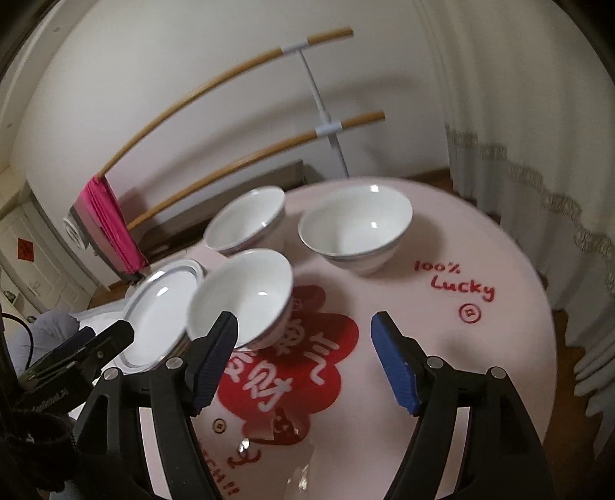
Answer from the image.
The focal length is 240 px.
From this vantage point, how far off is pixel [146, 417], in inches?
7.9 inches.
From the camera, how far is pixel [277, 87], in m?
1.113 metres.
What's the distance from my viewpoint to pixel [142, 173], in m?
1.428 metres.
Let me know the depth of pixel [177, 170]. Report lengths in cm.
143.9 centimetres.
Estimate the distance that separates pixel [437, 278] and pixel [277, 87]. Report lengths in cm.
135.4 centimetres.
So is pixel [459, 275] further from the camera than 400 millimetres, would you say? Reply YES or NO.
NO.
